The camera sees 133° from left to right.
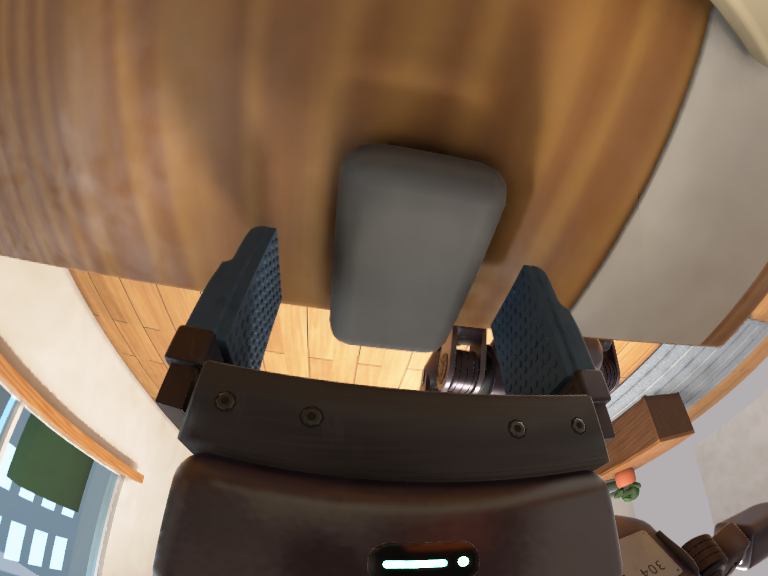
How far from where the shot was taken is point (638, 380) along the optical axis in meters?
1.734

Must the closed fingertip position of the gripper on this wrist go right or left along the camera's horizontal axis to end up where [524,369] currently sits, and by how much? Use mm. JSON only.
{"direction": "right", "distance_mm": 45}

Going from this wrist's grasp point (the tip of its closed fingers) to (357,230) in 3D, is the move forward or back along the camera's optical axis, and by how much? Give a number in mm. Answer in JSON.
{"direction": "back", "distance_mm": 19}

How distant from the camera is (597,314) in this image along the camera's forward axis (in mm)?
167

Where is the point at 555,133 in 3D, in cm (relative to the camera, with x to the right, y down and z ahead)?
(6.5, -5.8, 10.4)

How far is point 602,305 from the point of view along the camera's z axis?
0.162 meters

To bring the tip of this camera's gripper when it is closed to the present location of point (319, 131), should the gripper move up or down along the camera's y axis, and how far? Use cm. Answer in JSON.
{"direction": "up", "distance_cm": 5.4}

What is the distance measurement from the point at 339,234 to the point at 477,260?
0.052 m

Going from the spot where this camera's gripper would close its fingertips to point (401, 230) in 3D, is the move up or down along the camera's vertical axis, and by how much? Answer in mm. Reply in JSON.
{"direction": "up", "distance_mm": 17}

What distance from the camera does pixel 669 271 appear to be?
5.59 inches

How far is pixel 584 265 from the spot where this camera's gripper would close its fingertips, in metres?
0.098

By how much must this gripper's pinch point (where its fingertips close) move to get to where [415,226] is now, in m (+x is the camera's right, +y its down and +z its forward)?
(0.005, -0.018, -0.021)

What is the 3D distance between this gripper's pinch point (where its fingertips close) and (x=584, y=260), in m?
0.096

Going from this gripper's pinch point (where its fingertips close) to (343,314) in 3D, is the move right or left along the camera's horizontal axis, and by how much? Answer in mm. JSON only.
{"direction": "left", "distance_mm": 23}

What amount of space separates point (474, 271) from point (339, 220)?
56 millimetres

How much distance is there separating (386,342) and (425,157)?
87 mm

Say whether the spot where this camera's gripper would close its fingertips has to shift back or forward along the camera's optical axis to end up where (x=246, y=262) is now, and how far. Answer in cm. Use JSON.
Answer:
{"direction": "back", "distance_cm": 3.4}

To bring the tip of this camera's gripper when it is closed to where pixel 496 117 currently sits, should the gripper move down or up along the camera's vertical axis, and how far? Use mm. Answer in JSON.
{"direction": "up", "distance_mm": 58}

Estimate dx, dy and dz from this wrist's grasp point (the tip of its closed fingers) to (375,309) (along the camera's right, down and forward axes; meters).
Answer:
(-0.009, 0.011, 0.008)

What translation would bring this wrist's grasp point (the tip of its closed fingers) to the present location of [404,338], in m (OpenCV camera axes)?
(0.004, 0.026, 0.021)
